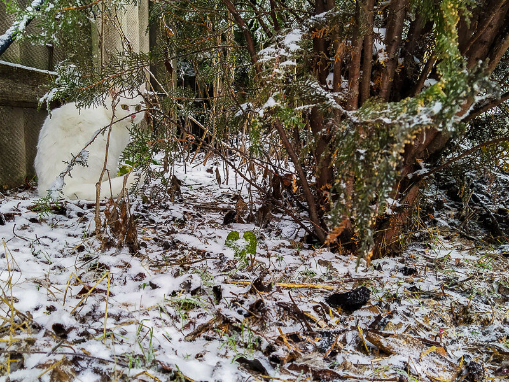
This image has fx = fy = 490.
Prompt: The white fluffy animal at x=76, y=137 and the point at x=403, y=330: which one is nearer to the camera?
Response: point at x=403, y=330

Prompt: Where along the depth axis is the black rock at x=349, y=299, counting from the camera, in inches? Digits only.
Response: 35.8

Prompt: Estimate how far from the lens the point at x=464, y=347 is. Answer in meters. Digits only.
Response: 0.857

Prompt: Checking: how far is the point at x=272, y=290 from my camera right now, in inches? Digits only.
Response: 36.9

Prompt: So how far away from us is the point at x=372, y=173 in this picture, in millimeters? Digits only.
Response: 636

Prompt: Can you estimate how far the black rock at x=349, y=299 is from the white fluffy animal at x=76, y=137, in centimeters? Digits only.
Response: 91.0

